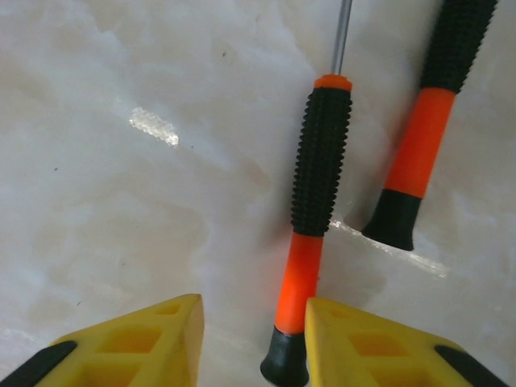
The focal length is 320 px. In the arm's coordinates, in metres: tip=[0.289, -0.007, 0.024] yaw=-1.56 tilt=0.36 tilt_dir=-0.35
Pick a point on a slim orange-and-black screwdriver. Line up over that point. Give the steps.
Slim orange-and-black screwdriver: at (318, 201)
Spot straight below the gripper: (250, 294)
Error right in the image ≈ 0.018 m
Error up in the image ≈ 0.033 m
Image right, in the arm's axes = (cos(yaw), sin(yaw)) = (cos(-1.56), sin(-1.56)) = (0.011, -1.000)
Image up, in the arm's axes = (-sin(yaw), cos(yaw)) = (1.000, 0.011)
Move = error right × image right + error up × image up = 0.018 × (0.011, -1.000) + 0.033 × (1.000, 0.011) = (0.033, -0.018) m
Goal = tip + move = (0.289, -0.007) + (0.033, -0.018) = (0.322, -0.025) m
Length of the move = √(0.033² + (-0.018)²) = 0.038 m
Already lined up (within 0.02 m)? 0.038 ≥ 0.02, so no
